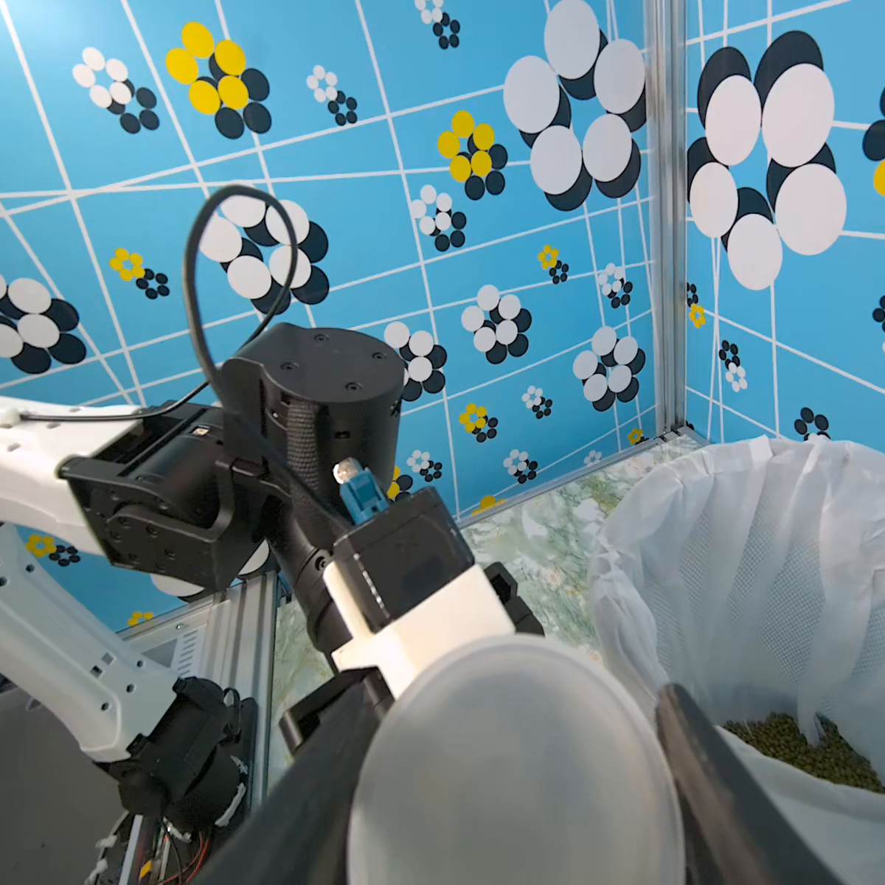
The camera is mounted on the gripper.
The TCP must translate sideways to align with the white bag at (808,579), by 0.238 m right.
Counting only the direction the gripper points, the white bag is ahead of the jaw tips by 0.238 m.
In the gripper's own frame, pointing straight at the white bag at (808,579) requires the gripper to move down.
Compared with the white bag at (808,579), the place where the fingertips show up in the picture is lower.
